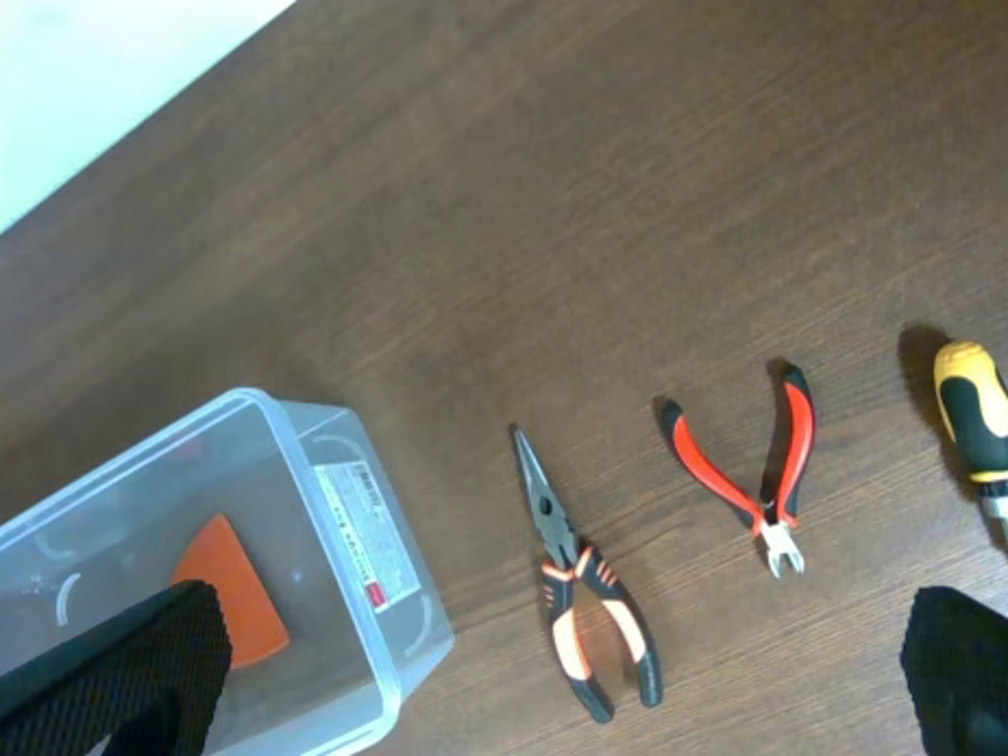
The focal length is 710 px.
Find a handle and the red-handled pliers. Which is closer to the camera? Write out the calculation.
Handle: pixel (974, 399), depth ≈ 33.1 cm
Red-handled pliers: pixel (771, 515), depth ≈ 37.1 cm
Depths: 33.1 < 37.1
Answer: handle
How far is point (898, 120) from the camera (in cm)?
37.3
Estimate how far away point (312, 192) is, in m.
0.464
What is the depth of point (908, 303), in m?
0.367
